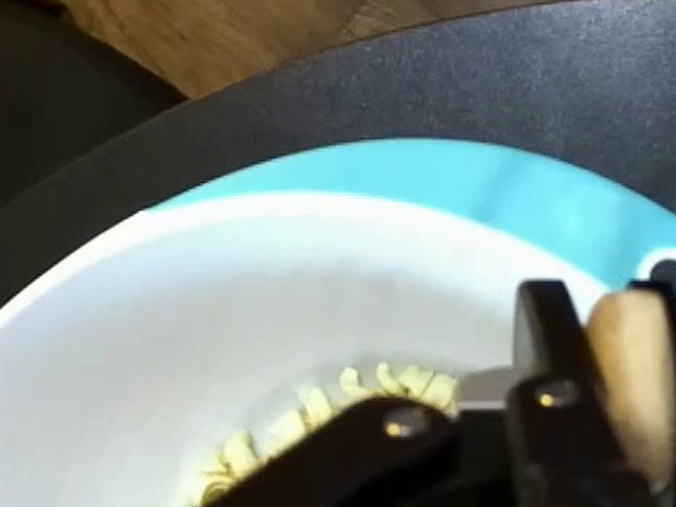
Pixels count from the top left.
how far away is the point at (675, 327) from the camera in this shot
5.8 inches
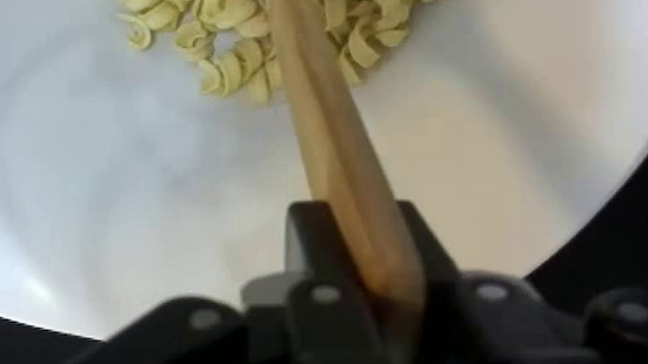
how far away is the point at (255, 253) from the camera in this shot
15.5 inches
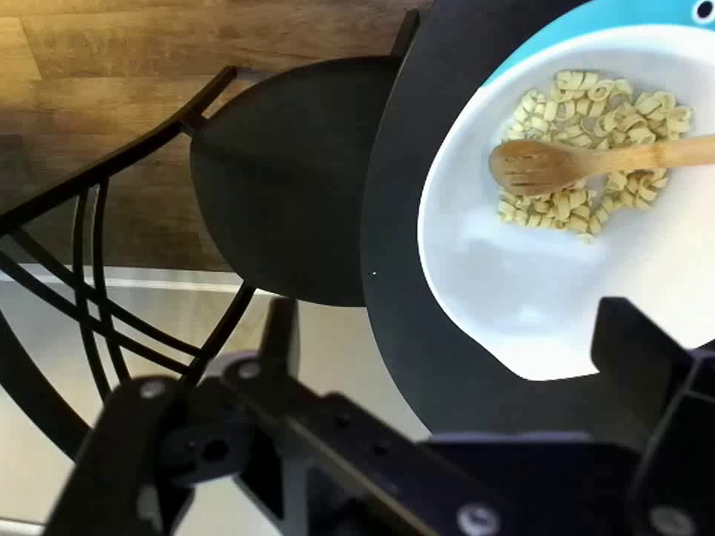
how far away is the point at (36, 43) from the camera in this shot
54.1 inches
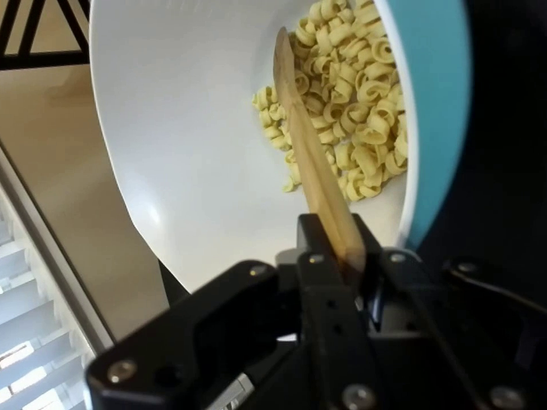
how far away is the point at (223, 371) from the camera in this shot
4.2 inches
